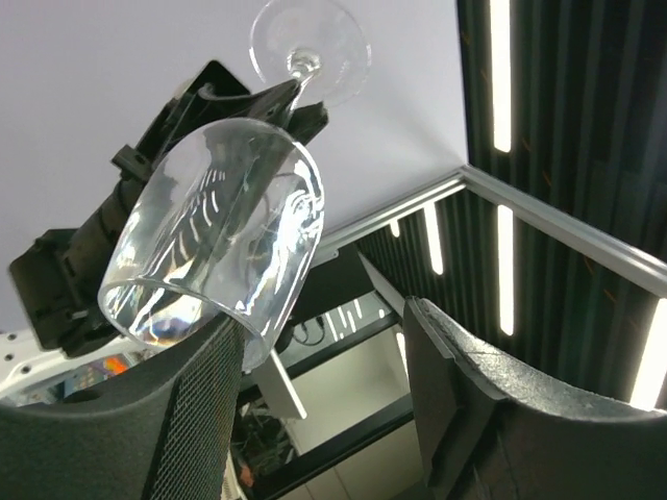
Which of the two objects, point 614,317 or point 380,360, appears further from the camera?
point 380,360

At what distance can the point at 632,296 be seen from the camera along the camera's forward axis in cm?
214.8

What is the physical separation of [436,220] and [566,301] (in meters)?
1.276

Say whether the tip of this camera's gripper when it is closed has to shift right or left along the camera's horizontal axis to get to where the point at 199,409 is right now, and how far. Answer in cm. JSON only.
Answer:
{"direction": "left", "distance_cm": 2.5}

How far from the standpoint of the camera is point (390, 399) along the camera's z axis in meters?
4.334

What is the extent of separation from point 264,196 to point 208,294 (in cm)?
4.1

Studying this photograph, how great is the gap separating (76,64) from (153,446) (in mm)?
673

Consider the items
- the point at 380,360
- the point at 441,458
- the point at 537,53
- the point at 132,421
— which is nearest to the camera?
the point at 132,421

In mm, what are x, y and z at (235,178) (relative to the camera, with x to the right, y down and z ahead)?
(-35, -25, 158)

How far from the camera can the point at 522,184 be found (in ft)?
8.209

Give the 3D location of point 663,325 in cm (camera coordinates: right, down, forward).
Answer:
(145.6, 33.3, 198.1)

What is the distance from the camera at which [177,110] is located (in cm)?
27.2

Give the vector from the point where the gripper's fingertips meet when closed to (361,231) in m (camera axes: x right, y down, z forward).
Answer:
(0.055, -0.055, 0.737)

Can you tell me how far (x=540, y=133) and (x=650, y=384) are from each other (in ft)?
4.379

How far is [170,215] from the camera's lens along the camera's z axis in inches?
5.91

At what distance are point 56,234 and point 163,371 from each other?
0.957 feet

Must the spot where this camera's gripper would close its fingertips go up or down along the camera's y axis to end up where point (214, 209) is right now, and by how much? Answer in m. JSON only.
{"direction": "up", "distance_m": 0.033}

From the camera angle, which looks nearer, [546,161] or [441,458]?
[441,458]

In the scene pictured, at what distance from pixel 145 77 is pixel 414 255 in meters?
3.873

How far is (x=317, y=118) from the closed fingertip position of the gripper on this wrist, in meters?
0.103

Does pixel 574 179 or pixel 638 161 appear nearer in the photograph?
pixel 638 161

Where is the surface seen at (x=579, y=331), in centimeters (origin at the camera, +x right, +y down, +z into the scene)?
(143.9, 47.7, 262.7)

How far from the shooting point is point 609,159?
6.270 ft

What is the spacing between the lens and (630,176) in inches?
73.66

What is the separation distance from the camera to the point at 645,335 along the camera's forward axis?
2191 millimetres

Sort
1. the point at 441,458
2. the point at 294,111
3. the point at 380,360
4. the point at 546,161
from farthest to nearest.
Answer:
the point at 380,360
the point at 546,161
the point at 294,111
the point at 441,458

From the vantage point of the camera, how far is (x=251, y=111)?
8.86 inches
